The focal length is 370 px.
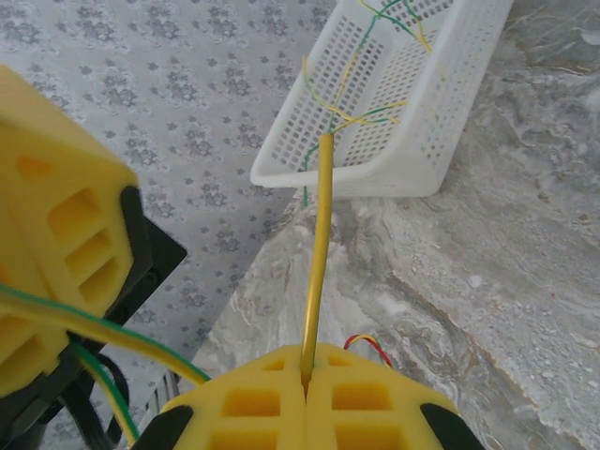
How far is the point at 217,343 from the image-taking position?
56.1 centimetres

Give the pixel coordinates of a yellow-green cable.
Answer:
[112, 337]

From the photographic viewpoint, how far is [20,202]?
5.6cm

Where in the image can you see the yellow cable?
[317,244]

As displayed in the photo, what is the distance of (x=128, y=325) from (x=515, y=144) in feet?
1.978

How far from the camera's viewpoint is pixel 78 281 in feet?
0.253

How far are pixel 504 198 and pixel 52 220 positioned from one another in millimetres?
323

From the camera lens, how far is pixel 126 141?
1.754ft

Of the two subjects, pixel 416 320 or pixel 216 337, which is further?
pixel 216 337

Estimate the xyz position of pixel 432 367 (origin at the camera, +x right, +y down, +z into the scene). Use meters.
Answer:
(0.102, 0.111, 0.284)

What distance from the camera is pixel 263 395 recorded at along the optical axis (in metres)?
0.071

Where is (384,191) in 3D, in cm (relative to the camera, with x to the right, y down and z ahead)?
(8.6, -3.5, 37.8)

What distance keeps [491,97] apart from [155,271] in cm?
37.4

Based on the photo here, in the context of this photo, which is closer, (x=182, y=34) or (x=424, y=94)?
(x=424, y=94)

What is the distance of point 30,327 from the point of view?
0.075 meters

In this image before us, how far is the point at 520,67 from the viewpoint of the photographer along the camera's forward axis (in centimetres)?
35.8

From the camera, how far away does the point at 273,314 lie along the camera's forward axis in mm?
483

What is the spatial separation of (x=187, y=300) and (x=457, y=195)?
48.1 cm

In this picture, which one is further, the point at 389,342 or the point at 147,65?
the point at 147,65
